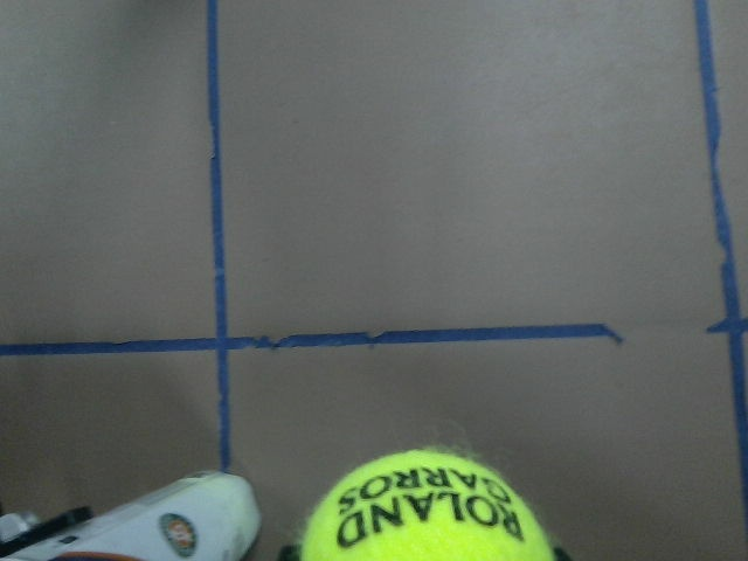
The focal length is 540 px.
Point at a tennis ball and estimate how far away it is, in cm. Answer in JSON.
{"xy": [414, 505], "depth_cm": 12.8}
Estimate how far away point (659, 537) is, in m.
0.39
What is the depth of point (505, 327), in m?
0.42
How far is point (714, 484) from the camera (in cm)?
38.6
